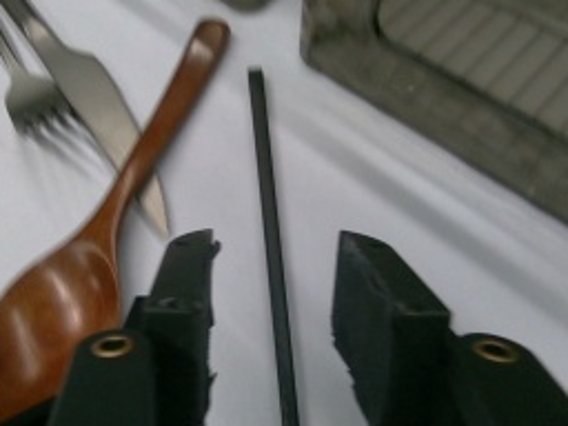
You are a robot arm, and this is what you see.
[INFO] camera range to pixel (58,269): 5.7 in
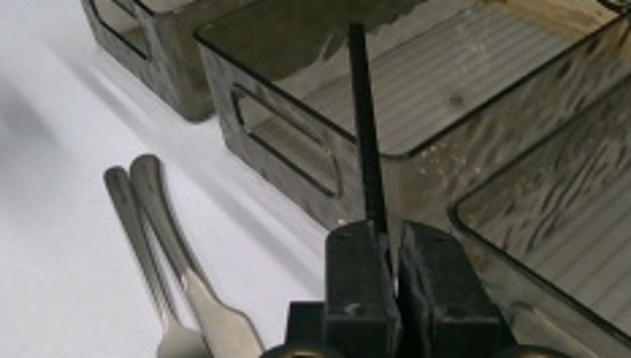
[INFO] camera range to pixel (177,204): 13.1 in
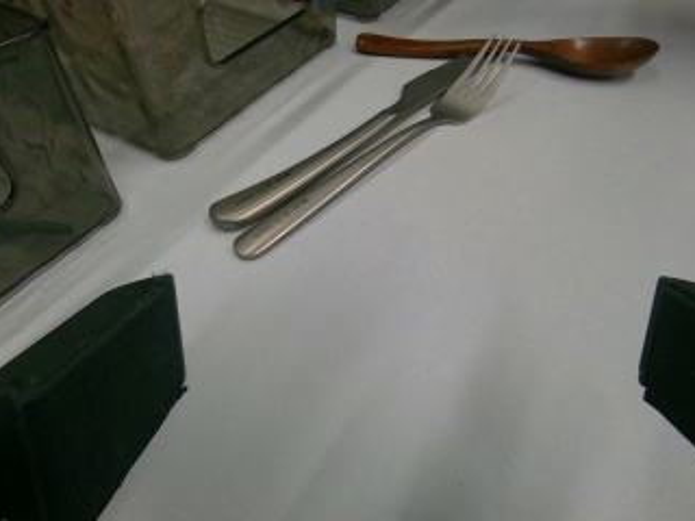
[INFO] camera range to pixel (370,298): 7.0 in
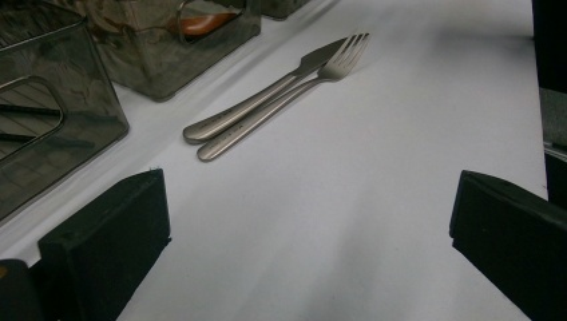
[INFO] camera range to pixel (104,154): 7.5 in
